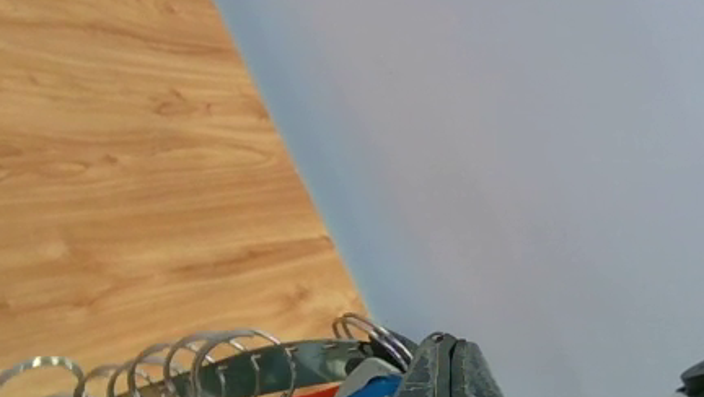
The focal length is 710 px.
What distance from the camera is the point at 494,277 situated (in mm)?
825

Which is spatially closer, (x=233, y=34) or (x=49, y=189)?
(x=49, y=189)

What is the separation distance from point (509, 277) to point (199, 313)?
0.368m

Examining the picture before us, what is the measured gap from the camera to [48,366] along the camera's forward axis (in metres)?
0.503

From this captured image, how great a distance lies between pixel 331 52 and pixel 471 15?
188 mm

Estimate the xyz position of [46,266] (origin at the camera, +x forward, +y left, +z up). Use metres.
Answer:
(0.544, 0.219, -0.051)

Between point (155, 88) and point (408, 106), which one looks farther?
point (408, 106)

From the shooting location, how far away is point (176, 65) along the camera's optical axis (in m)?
0.790

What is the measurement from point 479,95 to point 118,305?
1.513 feet

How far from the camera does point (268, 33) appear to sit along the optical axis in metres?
0.960

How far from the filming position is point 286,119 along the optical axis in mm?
954

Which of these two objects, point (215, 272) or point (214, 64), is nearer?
point (215, 272)

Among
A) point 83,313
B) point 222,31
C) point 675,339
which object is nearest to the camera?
point 83,313

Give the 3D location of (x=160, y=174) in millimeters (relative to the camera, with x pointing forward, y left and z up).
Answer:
(686, 173, 20)

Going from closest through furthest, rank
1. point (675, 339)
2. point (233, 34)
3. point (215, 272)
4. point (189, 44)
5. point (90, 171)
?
point (90, 171) < point (215, 272) < point (675, 339) < point (189, 44) < point (233, 34)

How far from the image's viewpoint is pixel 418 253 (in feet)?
2.863

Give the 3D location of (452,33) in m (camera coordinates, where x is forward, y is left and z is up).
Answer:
(0.835, -0.119, 0.191)

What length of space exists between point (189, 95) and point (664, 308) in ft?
1.832

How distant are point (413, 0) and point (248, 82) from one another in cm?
21.9

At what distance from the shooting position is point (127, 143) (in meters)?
0.675

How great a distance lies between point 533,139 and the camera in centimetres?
79.4

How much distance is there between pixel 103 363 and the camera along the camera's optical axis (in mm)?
536

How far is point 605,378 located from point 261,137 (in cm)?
48.5
